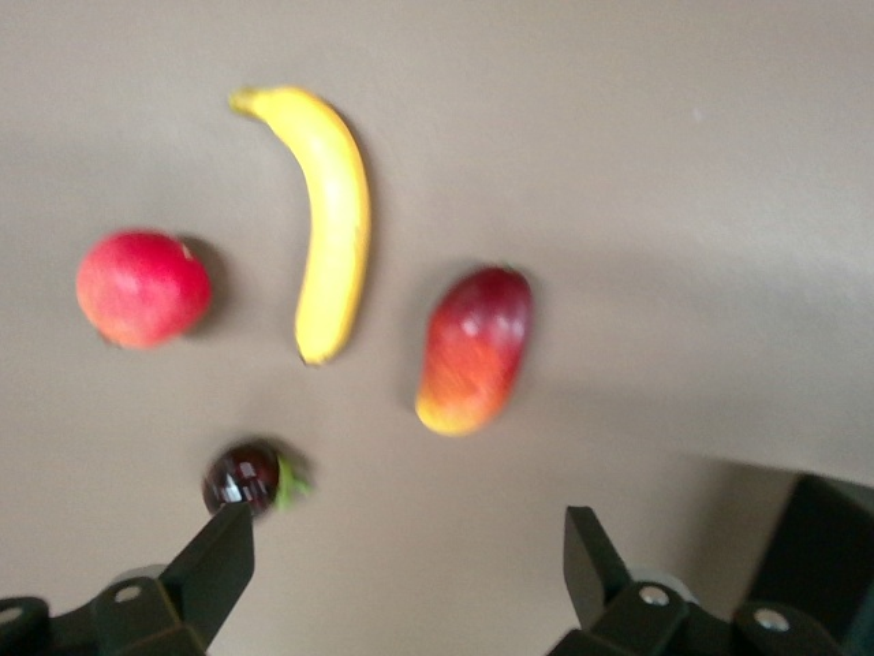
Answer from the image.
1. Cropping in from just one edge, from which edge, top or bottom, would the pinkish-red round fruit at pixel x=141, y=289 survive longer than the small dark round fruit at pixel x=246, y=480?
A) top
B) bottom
B) bottom
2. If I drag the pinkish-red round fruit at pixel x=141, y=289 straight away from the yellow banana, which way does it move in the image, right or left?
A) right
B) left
B) left
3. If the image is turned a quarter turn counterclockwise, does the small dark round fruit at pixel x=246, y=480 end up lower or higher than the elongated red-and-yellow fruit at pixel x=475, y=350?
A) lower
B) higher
A) lower
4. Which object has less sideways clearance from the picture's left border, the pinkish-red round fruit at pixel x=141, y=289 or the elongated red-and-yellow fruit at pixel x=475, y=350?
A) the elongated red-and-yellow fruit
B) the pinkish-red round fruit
B) the pinkish-red round fruit
